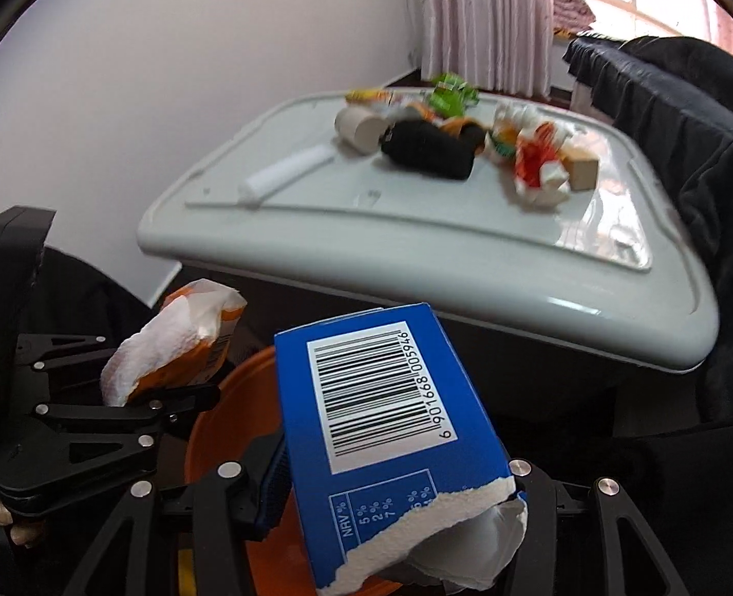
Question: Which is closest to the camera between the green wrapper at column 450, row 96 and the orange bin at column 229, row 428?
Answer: The orange bin

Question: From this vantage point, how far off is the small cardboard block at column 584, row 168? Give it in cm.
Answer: 23.2 centimetres

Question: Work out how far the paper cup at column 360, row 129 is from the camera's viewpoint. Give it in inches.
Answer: 12.2 inches

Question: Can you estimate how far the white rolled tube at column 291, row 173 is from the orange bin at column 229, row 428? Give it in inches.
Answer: 10.6 inches

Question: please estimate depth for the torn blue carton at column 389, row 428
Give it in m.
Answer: 0.066 metres

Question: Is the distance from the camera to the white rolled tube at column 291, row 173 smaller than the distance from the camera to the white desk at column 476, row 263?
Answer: No

